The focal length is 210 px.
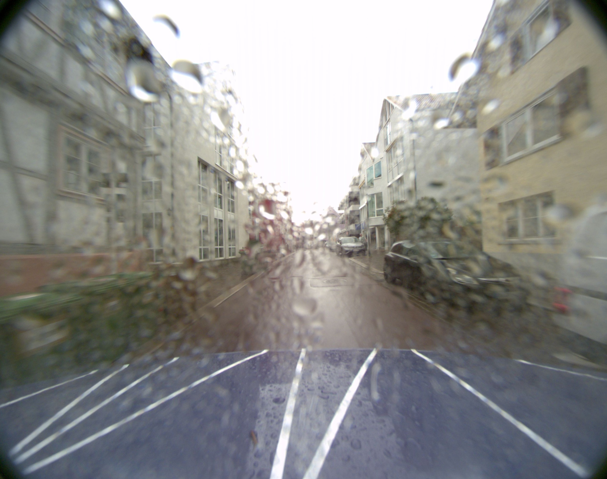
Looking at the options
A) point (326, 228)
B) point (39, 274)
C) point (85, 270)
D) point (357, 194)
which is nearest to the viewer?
point (39, 274)

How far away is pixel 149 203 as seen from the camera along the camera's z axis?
11.0m

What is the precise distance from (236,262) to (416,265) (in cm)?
1321

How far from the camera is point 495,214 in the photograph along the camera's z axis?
26.0 ft

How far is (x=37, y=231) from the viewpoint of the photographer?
12.6 ft

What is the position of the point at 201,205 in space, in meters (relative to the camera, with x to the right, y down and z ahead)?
(-6.00, -2.08, 12.35)

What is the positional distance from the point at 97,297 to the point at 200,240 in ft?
33.9

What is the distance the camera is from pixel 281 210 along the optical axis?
35846 mm

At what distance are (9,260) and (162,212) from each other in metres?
7.79

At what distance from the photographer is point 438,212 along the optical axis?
42.9 feet

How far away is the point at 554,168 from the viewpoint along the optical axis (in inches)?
234

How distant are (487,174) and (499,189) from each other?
896 millimetres

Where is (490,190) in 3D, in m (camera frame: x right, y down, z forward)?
(6.99, -1.95, 8.01)

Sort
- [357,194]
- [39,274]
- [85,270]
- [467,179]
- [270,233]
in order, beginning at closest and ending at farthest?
1. [39,274]
2. [85,270]
3. [467,179]
4. [270,233]
5. [357,194]

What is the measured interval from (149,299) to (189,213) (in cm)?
873

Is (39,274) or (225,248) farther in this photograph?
(225,248)

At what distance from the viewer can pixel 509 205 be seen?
7.85 m

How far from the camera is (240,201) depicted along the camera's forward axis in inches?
667

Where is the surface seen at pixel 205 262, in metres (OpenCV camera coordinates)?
(-5.79, 1.22, 12.49)

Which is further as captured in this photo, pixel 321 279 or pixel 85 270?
pixel 321 279

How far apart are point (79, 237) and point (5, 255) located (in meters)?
1.12

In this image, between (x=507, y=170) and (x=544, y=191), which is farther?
(x=507, y=170)

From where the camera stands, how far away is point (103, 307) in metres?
2.58
